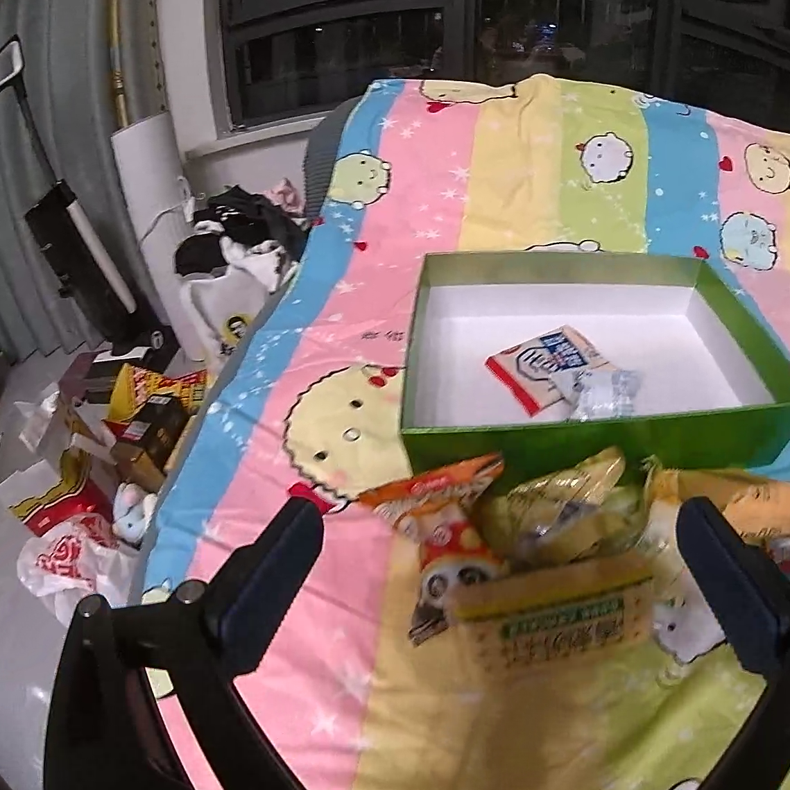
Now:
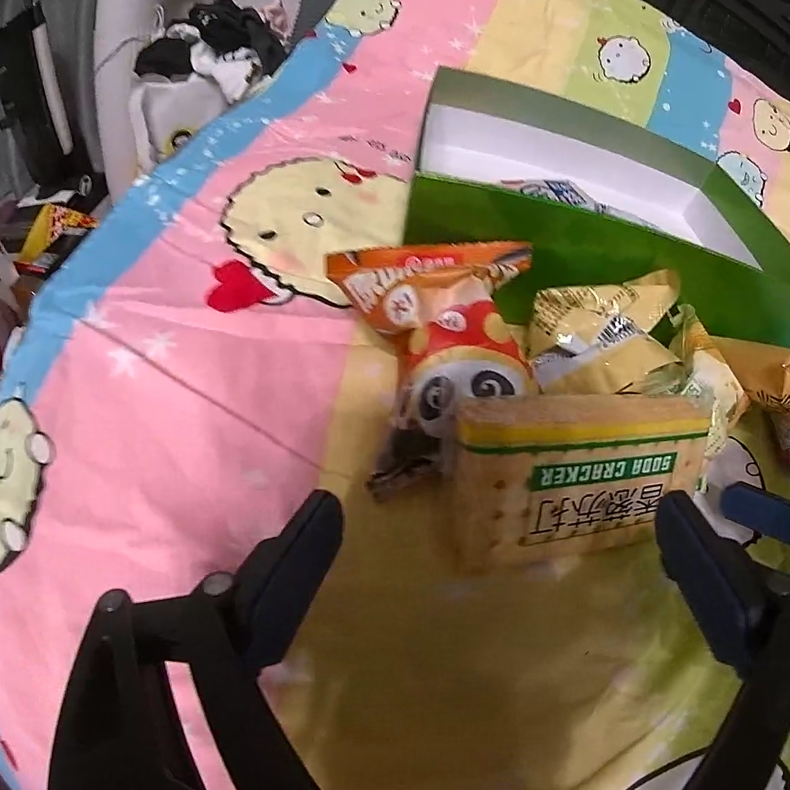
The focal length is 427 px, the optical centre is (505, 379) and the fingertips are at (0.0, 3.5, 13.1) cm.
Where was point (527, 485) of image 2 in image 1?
[502, 635]
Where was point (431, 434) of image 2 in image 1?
[438, 607]
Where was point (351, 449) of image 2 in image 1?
[398, 611]
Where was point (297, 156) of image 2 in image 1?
[330, 369]
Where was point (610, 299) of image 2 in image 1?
[568, 483]
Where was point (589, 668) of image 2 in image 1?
[560, 745]
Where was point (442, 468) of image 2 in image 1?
[450, 626]
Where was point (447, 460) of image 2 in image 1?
[451, 622]
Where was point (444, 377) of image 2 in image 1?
[440, 575]
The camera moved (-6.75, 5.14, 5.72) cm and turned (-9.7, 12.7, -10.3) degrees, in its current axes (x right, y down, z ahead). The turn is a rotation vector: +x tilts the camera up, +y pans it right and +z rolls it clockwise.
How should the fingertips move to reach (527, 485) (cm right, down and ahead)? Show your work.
In image 1: (502, 635)
Lens distortion: large, but it has little effect on this depth
Without the rotation = (502, 635) rotated by (9.7, -12.7, 10.3) degrees = (372, 540)
Disparity in x = 372 - 527 = -155 px
Pixels from centre = 372 - 505 = -133 px
Depth = (focal length * move right - pixels from centre * move ahead) / disparity = (427 * (-6.75) - (-133) * 5.72) / (-155) = (-2882.25 - (-760.76)) / (-155) = -2121.49 / (-155) = 13.7 cm
Right of the camera = (x - centre x) * depth / focal length = (527 - 505) * 13.7 / 427 = 0.7 cm
Down from the camera = (y - centre y) * depth / focal length = (485 - 379) * 13.7 / 427 = 3.4 cm
From the fingertips = (right, down, depth) - fingertips = (0.7, 3.4, 13.7) - (0.0, 3.5, 13.1) = (0.7, -0.1, 0.6) cm
Would the fingertips close on that exact spot? maybe
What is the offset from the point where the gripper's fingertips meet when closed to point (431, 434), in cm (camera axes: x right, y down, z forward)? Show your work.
In image 1: (438, 607)
Lens distortion: too large to triangulate
Depth: about 13.3 cm
Right of the camera = (x - centre x) * depth / focal length = (431 - 505) * 13.3 / 427 = -2.3 cm
Down from the camera = (y - centre y) * depth / focal length = (434 - 379) * 13.3 / 427 = 1.7 cm
From the fingertips = (right, down, depth) - fingertips = (-2.3, 1.7, 13.3) - (0.0, 3.5, 13.1) = (-2.3, -1.8, 0.2) cm
Would the fingertips close on that exact spot? maybe
